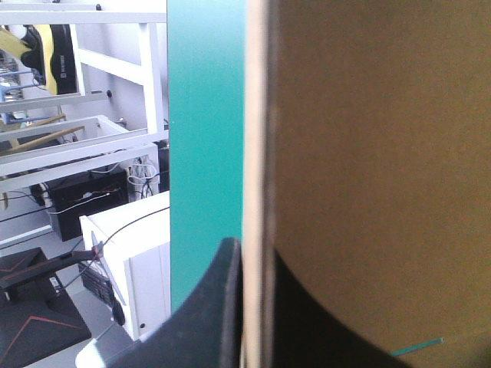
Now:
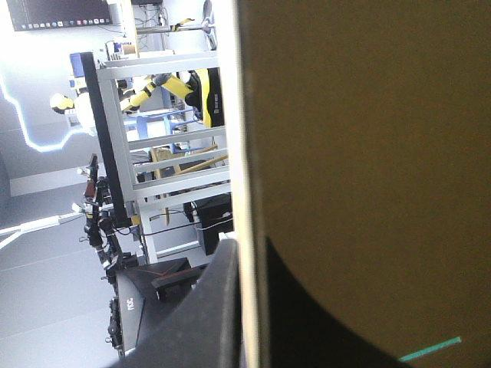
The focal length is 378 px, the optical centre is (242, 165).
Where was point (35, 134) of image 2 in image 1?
out of view
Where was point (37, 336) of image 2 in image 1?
out of view
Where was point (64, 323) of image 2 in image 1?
out of view
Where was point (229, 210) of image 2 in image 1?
[88, 189]
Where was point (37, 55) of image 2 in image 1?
out of view
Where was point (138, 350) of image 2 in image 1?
on the gripper
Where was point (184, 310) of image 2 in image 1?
on the gripper
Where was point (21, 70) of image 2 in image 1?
out of view
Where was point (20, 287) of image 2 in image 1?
out of view
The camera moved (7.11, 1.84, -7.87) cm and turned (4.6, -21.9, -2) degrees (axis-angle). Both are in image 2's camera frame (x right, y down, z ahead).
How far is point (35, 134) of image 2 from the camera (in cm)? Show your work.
Match in image 1: out of view, so can't triangulate
Depth ~ 360.0 cm
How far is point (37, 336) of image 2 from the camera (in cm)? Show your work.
Match in image 1: out of view, so can't triangulate
Depth ~ 235.1 cm
